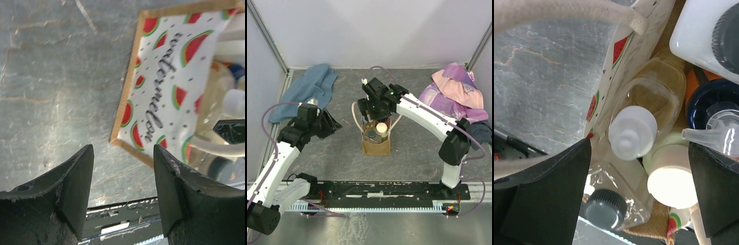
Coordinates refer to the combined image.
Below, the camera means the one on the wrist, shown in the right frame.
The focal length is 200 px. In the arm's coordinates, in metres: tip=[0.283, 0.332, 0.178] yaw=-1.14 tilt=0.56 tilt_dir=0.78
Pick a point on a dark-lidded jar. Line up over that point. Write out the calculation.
Dark-lidded jar: at (606, 206)
Going straight down, the gripper lands at: (639, 145)
Gap right in the picture ≈ -0.024 m
Gap up in the picture ≈ -0.050 m
Picture right, in the arm's axes = (cos(yaw), sin(yaw)) = (cos(-1.14), sin(-1.14)) = (0.418, -0.909)
Picture up, in the arm's axes = (-sin(yaw), cos(yaw)) = (0.909, 0.418)
Move = gap right · picture right + gap up · picture up = -0.024 · (0.418, -0.909) + (-0.050) · (0.909, 0.418) = (-0.055, 0.001) m
New position = tip + move = (0.283, 0.332) + (-0.055, 0.001) = (0.228, 0.333) m
Length of the move = √((-0.055)² + 0.001²) = 0.055 m
Already lined up (within 0.02 m)? 0.055 ≥ 0.02, so no
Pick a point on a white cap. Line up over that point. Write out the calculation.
White cap: at (631, 134)
Going straight down, the gripper lands at: (639, 145)
Gap right in the picture ≈ 0.001 m
Gap up in the picture ≈ 0.021 m
Picture right, in the arm's axes = (cos(yaw), sin(yaw)) = (cos(-1.14), sin(-1.14)) = (0.418, -0.909)
Picture up, in the arm's axes = (-sin(yaw), cos(yaw)) = (0.909, 0.418)
Move = gap right · picture right + gap up · picture up = 0.001 · (0.418, -0.909) + 0.021 · (0.909, 0.418) = (0.020, 0.008) m
New position = tip + move = (0.283, 0.332) + (0.020, 0.008) = (0.303, 0.340) m
Length of the move = √(0.020² + 0.008²) = 0.022 m
Already lined up (within 0.02 m)? 0.022 ≥ 0.02, so no
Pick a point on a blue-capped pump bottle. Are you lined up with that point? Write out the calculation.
Blue-capped pump bottle: at (722, 109)
Going straight down, the gripper lands at: (639, 145)
Gap right in the picture ≈ 0.056 m
Gap up in the picture ≈ 0.029 m
Picture right, in the arm's axes = (cos(yaw), sin(yaw)) = (cos(-1.14), sin(-1.14)) = (0.418, -0.909)
Picture up, in the arm's axes = (-sin(yaw), cos(yaw)) = (0.909, 0.418)
Move = gap right · picture right + gap up · picture up = 0.056 · (0.418, -0.909) + 0.029 · (0.909, 0.418) = (0.050, -0.039) m
New position = tip + move = (0.283, 0.332) + (0.050, -0.039) = (0.333, 0.293) m
Length of the move = √(0.050² + (-0.039)²) = 0.063 m
Lined up (within 0.02 m)? 0.063 ≥ 0.02, so no
